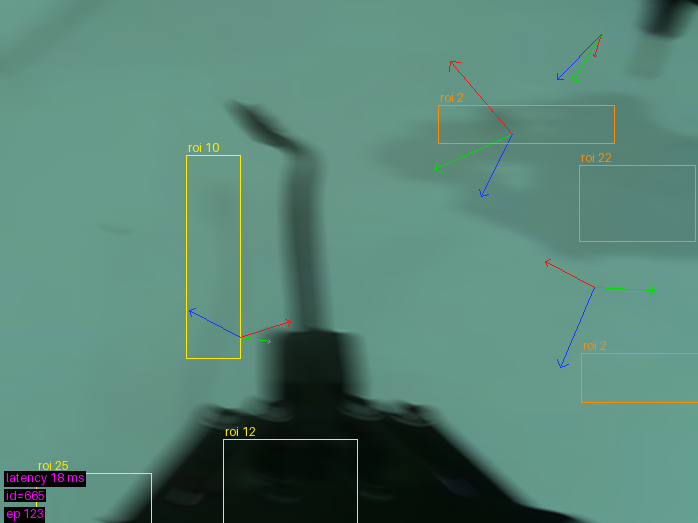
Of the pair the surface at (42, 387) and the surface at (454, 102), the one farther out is the surface at (454, 102).
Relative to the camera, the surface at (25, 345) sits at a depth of 26.7cm.
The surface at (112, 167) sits 32.0cm from the camera.
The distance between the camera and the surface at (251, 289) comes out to 27.0cm.
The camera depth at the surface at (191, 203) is 30.2cm.
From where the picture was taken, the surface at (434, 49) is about 36.4cm away.
